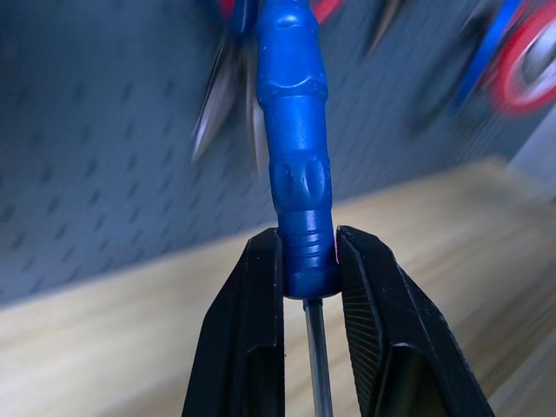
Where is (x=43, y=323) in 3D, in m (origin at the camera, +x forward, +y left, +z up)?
(0.249, 0.172, -0.083)

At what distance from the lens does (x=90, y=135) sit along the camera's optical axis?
213mm

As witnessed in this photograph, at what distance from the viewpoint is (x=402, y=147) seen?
1.355ft

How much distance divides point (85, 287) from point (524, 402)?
0.37m

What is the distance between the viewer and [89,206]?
251mm

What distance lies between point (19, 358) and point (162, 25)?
0.23m

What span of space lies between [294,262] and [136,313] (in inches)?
8.56

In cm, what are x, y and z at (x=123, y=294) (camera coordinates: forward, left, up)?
(27.9, 12.6, -6.9)

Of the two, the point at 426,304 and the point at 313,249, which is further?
the point at 313,249

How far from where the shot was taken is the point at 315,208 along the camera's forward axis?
9.8 centimetres

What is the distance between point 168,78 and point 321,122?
144 millimetres

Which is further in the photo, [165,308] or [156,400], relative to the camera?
[165,308]

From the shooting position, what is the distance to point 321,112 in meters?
0.10

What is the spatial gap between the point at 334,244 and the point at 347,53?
213 mm

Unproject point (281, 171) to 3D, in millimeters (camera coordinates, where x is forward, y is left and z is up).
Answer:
(99, -1, 11)

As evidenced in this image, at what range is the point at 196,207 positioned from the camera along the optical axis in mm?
308

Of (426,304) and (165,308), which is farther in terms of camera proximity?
(165,308)

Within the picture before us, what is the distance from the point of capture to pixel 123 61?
190 millimetres

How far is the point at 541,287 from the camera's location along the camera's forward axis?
38.0 centimetres

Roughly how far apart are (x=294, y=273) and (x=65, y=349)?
0.734 feet

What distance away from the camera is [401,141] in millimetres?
402

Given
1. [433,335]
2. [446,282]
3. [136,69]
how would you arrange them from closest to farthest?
[433,335], [136,69], [446,282]

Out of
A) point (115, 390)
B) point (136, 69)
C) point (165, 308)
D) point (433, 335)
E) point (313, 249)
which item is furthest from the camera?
point (165, 308)
